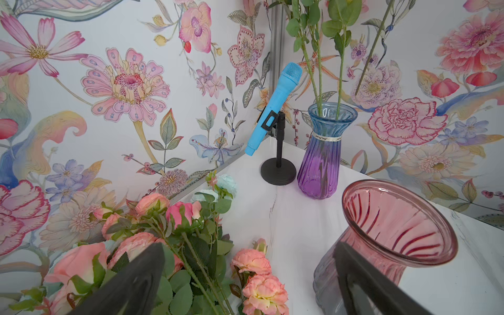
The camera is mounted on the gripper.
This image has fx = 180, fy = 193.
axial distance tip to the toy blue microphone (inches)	14.3
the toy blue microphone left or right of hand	right
